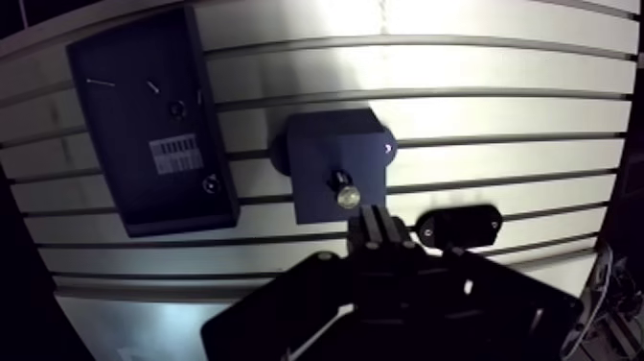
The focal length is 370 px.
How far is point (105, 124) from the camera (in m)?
0.323
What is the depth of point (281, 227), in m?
0.386
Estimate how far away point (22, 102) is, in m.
0.315
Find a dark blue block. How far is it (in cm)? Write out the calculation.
Position in the image: (333, 138)
Edges: (291, 169), (386, 161)
Span in the image = sqrt((386 - 291)**2 + (169 - 161)**2) = 95 px
True span ~ 7.3 cm
Depth = focal length * true span / span in the image = 370 * 7.3 / 95 = 28.4 cm
